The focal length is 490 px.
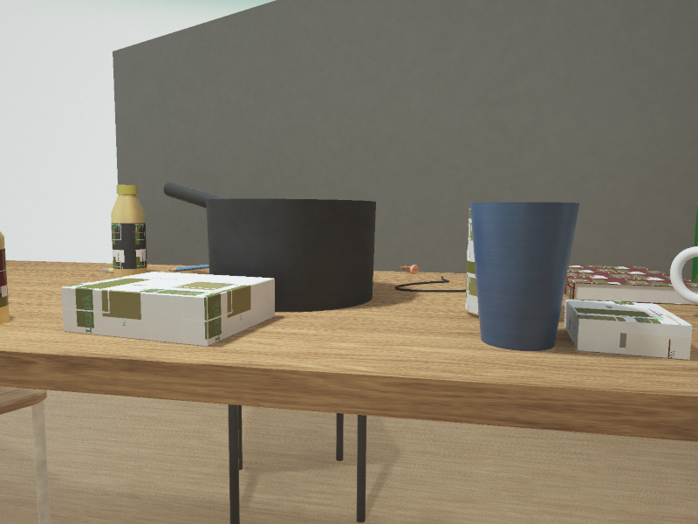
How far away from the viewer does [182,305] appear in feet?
1.225

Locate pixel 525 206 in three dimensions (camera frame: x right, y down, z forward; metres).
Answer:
(0.125, -0.039, 0.346)

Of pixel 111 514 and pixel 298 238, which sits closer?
pixel 298 238

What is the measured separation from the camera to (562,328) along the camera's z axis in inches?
17.28

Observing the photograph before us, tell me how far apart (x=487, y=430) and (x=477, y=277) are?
6.452ft

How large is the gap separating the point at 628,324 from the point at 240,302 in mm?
301

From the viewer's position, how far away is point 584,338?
36.5 centimetres

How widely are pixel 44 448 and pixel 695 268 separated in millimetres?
1546

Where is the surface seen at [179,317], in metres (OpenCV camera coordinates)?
(-0.130, 0.043, 0.375)

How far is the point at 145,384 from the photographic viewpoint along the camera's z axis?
34.5cm

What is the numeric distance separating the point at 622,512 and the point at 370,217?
5.173 feet

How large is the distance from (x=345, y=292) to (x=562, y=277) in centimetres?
22.8

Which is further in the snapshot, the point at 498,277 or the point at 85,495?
the point at 85,495

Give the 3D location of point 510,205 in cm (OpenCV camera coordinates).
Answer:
(11.6, -4.0, 34.9)

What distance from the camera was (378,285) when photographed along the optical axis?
694mm

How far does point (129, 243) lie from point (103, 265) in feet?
0.717

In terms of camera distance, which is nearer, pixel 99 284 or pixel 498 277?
pixel 498 277

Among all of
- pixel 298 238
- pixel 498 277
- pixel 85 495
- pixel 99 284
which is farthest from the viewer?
pixel 85 495

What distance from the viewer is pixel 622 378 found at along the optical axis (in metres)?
0.307

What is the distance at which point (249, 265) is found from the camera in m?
0.501

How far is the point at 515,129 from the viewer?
8.969 ft

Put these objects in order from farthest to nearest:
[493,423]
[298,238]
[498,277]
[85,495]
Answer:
1. [85,495]
2. [298,238]
3. [498,277]
4. [493,423]

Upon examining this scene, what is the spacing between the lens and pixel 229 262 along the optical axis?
512 millimetres
